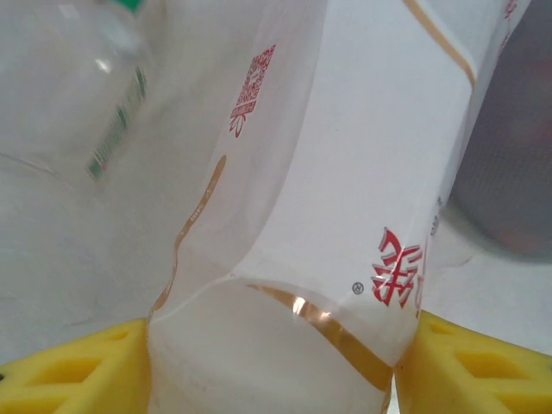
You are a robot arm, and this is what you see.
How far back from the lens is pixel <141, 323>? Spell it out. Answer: Three inches
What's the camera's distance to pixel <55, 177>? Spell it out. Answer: Eight inches
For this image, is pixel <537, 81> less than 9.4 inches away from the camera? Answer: Yes
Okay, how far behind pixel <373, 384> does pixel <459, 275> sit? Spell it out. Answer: Seven inches
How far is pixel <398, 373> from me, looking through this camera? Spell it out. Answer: Three inches
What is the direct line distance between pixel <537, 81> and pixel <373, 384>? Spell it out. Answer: Seven inches
